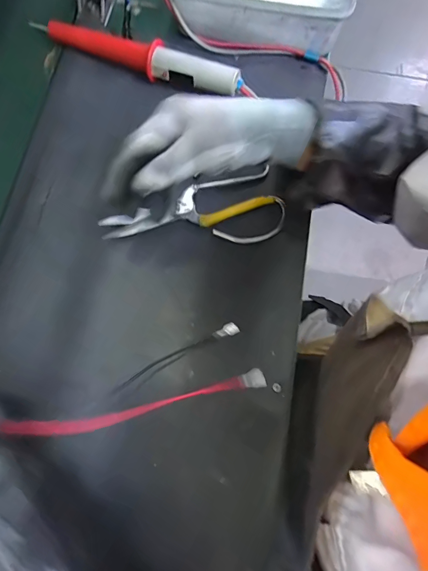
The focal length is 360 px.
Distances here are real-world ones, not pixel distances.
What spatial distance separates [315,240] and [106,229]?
0.909m

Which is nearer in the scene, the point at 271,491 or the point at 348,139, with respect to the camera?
the point at 348,139

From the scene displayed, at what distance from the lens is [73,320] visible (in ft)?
1.225

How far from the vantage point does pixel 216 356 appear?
1.217ft

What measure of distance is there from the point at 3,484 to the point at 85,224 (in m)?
0.253

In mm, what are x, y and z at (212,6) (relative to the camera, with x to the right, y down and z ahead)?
(-2, -331, 428)

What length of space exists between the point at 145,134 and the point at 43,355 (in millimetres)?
232

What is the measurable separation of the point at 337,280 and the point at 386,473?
108.9 centimetres

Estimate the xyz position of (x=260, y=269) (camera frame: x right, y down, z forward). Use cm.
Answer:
(5.2, -1.8, 40.2)

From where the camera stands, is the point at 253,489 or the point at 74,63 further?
the point at 74,63

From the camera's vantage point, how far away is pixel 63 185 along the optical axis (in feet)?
1.332

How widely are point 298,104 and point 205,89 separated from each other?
0.608 feet

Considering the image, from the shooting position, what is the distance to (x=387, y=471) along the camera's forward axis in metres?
0.182

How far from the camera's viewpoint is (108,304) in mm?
382

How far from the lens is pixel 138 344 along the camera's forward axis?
1.221 feet

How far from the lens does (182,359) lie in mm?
369

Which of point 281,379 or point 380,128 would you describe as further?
point 281,379

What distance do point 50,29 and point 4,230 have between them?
270 mm

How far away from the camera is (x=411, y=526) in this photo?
0.543 ft

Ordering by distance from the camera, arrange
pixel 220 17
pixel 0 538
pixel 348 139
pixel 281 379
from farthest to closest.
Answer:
1. pixel 220 17
2. pixel 281 379
3. pixel 348 139
4. pixel 0 538

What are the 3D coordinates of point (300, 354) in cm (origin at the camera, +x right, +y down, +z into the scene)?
(9.9, 7.9, 41.3)

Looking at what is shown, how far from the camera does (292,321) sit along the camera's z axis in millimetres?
394

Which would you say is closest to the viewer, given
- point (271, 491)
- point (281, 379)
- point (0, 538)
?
point (0, 538)
